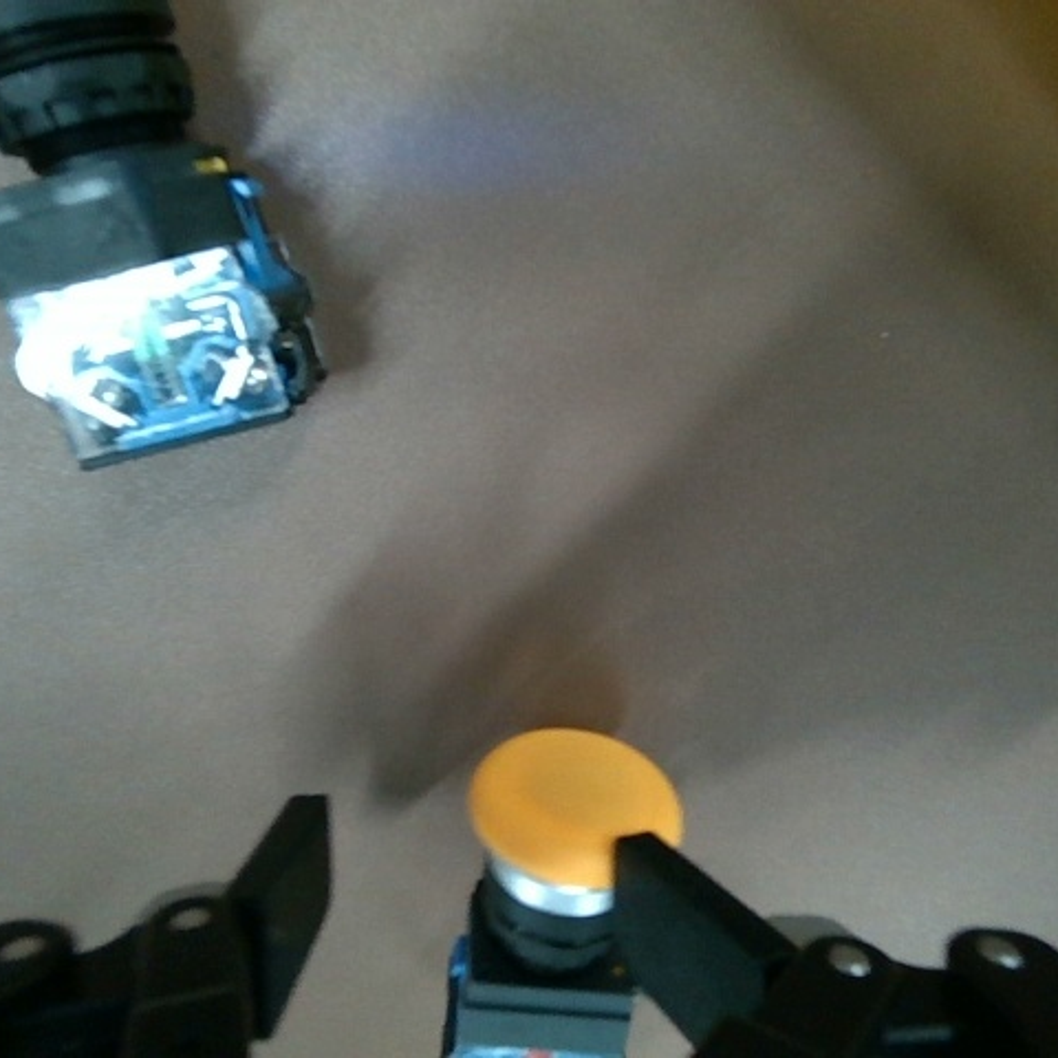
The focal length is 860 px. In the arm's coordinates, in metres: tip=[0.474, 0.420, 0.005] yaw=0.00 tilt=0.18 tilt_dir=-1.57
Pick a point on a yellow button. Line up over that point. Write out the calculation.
Yellow button: pixel (569, 847)
Spot straight below the gripper: (484, 842)
Error right in the picture ≈ 0.015 m
Error up in the picture ≈ 0.015 m
Picture right, in the arm's axes = (cos(yaw), sin(yaw)) = (cos(0.00), sin(0.00)) = (1.000, 0.000)
Picture up, in the arm's axes = (-sin(yaw), cos(yaw)) = (0.000, 1.000)
Move = error right × picture right + error up × picture up = 0.015 × (1.000, 0.000) + 0.015 × (0.000, 1.000) = (0.015, 0.015) m
Target = tip + move = (0.474, 0.420) + (0.015, 0.015) = (0.489, 0.435) m
Length of the move = √(0.015² + 0.015²) = 0.021 m
Lined up to begin with (within 0.02 m)? 0.021 ≥ 0.02, so no
